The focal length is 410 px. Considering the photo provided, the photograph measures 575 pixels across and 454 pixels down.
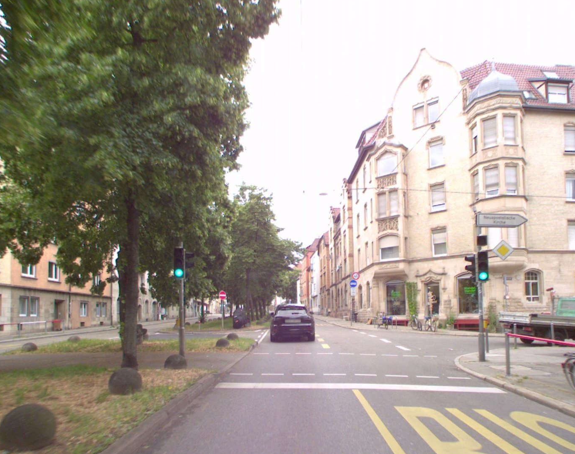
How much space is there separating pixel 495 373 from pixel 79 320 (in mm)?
35174

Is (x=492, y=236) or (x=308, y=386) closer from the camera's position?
(x=308, y=386)

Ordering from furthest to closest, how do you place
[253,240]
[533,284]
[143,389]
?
[253,240]
[533,284]
[143,389]

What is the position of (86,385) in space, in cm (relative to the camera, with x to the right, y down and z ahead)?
(-338, 261, 658)

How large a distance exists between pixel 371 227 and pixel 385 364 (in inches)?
953

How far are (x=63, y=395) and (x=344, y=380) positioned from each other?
5001 millimetres

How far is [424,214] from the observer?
31292 mm

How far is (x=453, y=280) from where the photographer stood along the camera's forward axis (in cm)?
2847

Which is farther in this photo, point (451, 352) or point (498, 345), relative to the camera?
point (498, 345)

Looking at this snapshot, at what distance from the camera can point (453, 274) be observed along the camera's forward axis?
93.6 feet

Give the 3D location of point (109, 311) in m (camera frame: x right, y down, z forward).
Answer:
(-18.03, 8.46, 41.03)

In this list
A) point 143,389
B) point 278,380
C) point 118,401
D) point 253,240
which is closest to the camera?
point 118,401

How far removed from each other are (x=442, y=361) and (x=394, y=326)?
18343 millimetres

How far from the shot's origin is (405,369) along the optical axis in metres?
9.55

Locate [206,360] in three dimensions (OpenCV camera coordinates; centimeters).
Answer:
(-218, 354, 1062)

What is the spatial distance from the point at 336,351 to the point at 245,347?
317 centimetres

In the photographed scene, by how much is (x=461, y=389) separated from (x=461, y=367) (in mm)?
2805

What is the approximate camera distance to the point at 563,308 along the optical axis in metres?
17.7

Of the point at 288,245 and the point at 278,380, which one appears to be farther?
the point at 288,245

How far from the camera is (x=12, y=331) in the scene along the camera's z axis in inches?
1040

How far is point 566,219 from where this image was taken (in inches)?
1105

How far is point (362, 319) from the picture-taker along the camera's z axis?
36874 millimetres

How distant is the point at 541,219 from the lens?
27.9 m
